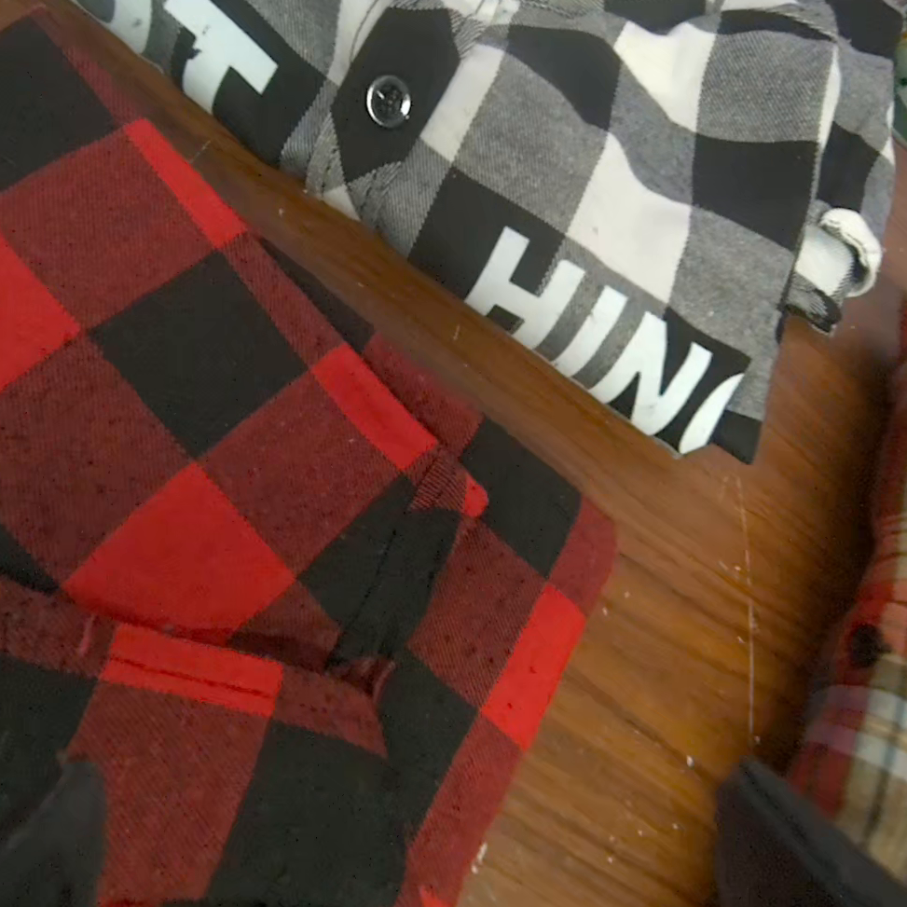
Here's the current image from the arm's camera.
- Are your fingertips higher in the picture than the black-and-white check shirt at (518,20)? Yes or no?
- no
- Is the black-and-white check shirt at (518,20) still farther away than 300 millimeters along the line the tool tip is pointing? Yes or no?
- no
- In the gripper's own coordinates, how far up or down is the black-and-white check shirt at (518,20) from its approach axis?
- up 94 millimeters
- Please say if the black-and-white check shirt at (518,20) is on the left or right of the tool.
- right
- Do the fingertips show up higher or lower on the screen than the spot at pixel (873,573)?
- lower
